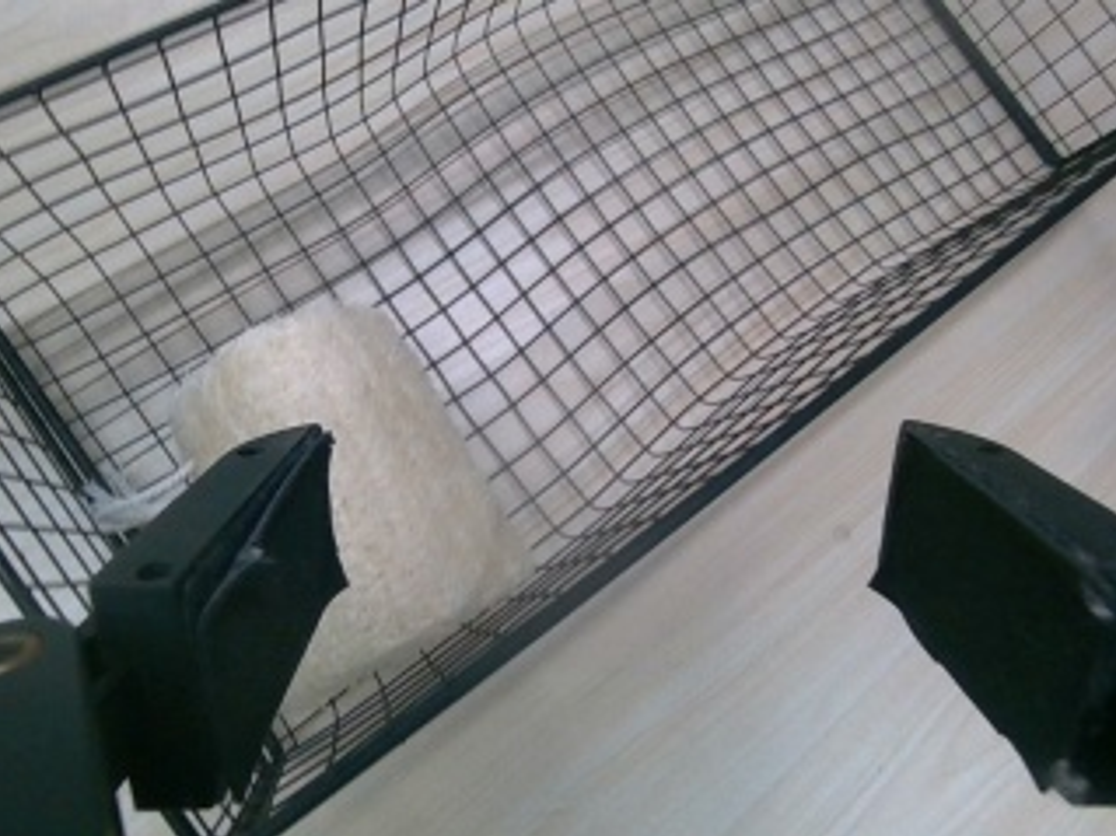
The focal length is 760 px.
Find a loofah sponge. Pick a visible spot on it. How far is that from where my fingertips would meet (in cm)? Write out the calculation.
Where the fingertips would meet: at (600, 470), depth: about 11.4 cm
Loofah sponge: at (320, 369), depth: about 16.6 cm
Ahead = object depth - fingertip depth = 16.6 - 11.4 = 5.2 cm
Right of the fingertips: about -5.7 cm
Down from the fingertips: about -1.9 cm
Distance = sqrt(ahead^2 + right^2 + down^2) = sqrt(5.2^2 + (-5.7)^2 + (-1.9)^2) = 7.9 cm
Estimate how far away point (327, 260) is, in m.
0.235
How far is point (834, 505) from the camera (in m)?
0.255
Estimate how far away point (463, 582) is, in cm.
15.5
